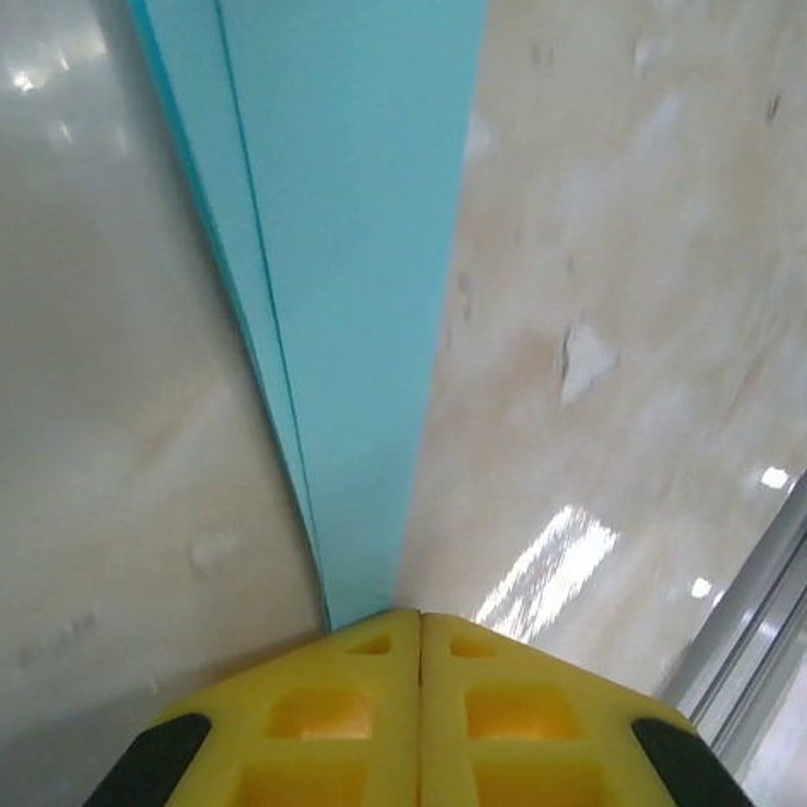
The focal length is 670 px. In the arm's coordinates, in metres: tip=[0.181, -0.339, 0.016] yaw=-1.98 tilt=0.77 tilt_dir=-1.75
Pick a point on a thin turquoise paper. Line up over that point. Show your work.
Thin turquoise paper: pixel (350, 244)
Where the gripper would land: (409, 640)
Gap right in the image ≈ -0.009 m
Gap up in the image ≈ 0.055 m
Image right, in the arm's axes = (cos(yaw), sin(yaw)) = (cos(-1.98), sin(-1.98)) = (-0.398, -0.917)
Image up, in the arm's axes = (-sin(yaw), cos(yaw)) = (0.917, -0.398)
Move = gap right · image right + gap up · image up = -0.009 · (-0.398, -0.917) + 0.055 · (0.917, -0.398) = (0.054, -0.014) m
Target = tip + move = (0.181, -0.339) + (0.054, -0.014) = (0.235, -0.353) m
Length of the move = √(0.054² + (-0.014)²) = 0.056 m
Lined up to begin with (within 0.02 m)? 0.056 ≥ 0.02, so no
